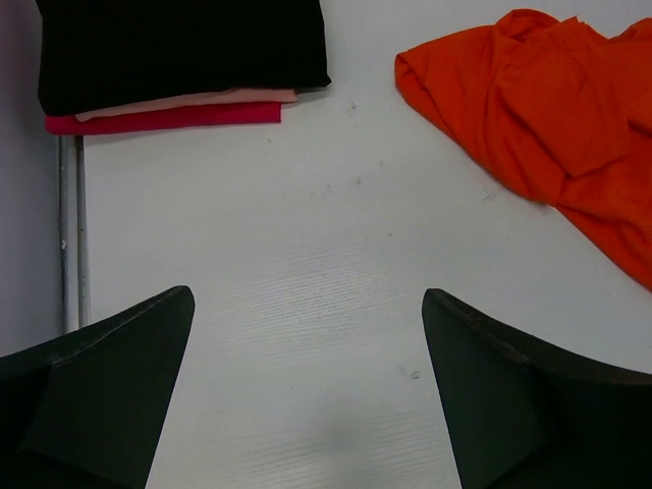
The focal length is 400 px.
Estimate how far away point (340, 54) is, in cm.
43.4
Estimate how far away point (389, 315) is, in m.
0.365
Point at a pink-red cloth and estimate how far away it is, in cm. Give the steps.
Location: (261, 112)
Edges: (46, 127), (281, 111)
Span in the image = √((281 - 46)² + (127 - 111)²) = 236 px
Actual span ≈ 23.5 cm
Distance = focal length · actual span / span in the image = 400 · 23.5 / 236 = 39.8 cm
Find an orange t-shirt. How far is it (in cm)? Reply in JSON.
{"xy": [542, 97], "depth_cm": 37.0}
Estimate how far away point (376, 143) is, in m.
0.408
